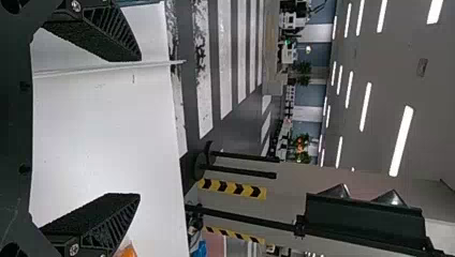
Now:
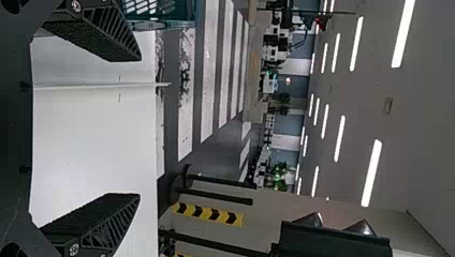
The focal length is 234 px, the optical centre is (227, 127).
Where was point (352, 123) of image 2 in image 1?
[379, 90]
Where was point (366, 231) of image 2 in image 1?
[395, 201]
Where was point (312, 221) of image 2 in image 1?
[338, 192]
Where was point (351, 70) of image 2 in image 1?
[378, 31]
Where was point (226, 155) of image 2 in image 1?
[247, 130]
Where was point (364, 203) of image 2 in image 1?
[392, 173]
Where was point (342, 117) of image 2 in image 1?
[368, 84]
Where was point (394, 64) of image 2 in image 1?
[430, 20]
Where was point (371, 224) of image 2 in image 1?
[401, 194]
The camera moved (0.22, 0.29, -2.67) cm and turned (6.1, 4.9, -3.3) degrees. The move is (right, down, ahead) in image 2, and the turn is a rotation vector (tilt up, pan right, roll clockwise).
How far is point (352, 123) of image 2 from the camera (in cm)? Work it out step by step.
Match in image 1: (379, 90)
Lens distortion: small
Without the rotation = (379, 90) rotated by (-6.1, -4.9, 3.3) degrees = (352, 124)
Parallax in y = 124 - 123 = 1 px, too small to triangulate
Estimated depth ≈ 522.3 cm
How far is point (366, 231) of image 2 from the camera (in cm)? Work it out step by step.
Match in image 1: (395, 201)
Lens distortion: small
Without the rotation = (395, 201) rotated by (-6.1, -4.9, 3.3) degrees = (367, 233)
Parallax in y = 233 - 231 = 2 px, too small to triangulate
Estimated depth ≈ 168.7 cm
